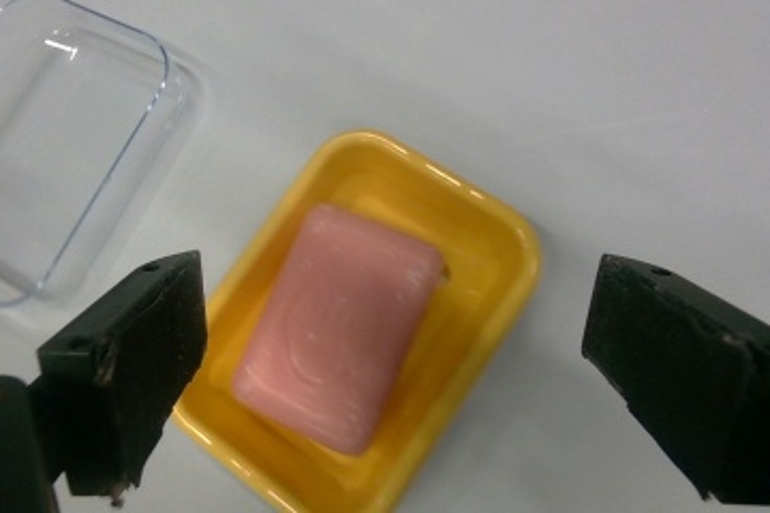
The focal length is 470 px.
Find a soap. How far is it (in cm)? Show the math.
Pixel: (360, 276)
Edges: (292, 429), (382, 225)
Apparent size = sqrt((382 - 292)^2 + (429 - 225)^2) = 223 px
Real size: about 7.5 cm
Depth = focal length * real size / apparent size = 470 * 7.5 / 223 = 15.8 cm
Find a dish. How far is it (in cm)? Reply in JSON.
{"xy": [368, 176], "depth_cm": 18.7}
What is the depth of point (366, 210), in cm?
19.2
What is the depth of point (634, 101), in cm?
20.2
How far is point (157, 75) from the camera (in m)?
0.229
